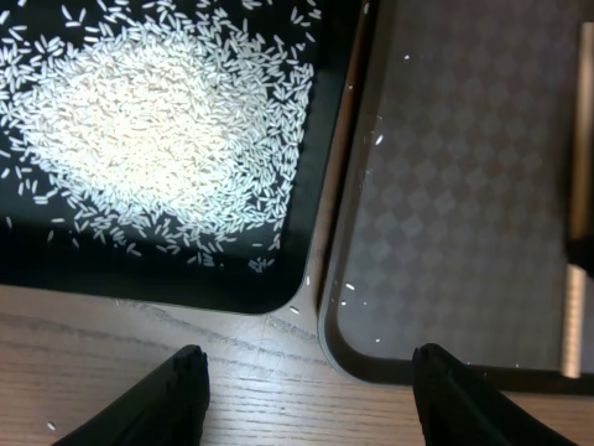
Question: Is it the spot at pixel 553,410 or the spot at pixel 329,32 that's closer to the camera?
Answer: spot at pixel 329,32

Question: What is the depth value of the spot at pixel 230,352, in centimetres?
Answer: 25.5

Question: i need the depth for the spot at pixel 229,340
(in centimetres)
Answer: 25.3

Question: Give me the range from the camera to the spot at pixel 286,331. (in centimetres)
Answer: 25.7

